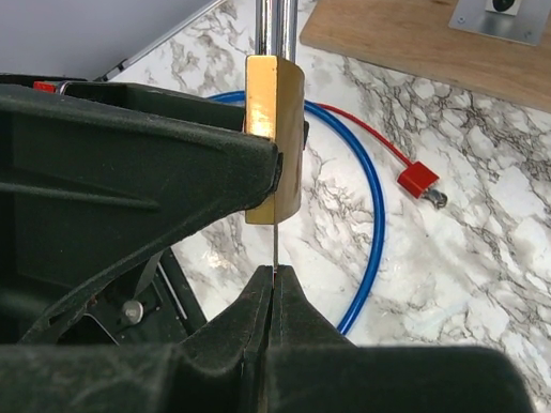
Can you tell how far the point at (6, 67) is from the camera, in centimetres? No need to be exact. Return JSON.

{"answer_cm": 59}

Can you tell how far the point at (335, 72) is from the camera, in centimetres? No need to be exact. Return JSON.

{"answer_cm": 53}

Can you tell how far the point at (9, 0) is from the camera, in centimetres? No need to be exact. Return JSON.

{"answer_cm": 52}

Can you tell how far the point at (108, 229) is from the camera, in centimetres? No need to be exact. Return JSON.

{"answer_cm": 12}

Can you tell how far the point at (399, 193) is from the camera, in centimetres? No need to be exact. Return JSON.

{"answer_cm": 46}

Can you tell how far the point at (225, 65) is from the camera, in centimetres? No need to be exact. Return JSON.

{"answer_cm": 58}

